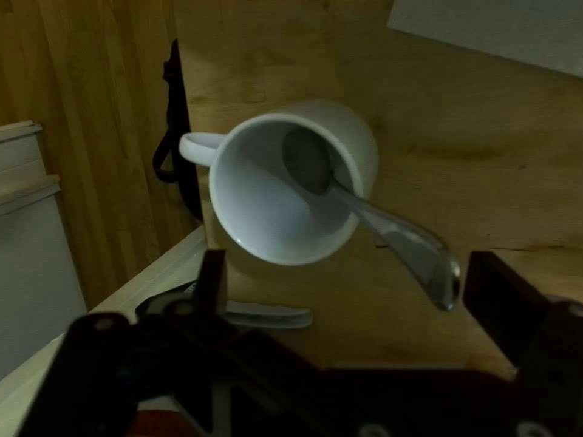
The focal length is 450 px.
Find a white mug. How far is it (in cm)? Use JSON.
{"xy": [290, 225], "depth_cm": 26.5}
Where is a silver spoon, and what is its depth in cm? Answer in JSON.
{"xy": [309, 143], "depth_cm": 29.1}
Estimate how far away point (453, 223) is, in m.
0.298
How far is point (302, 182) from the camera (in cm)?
29.8
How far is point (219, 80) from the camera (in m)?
0.320
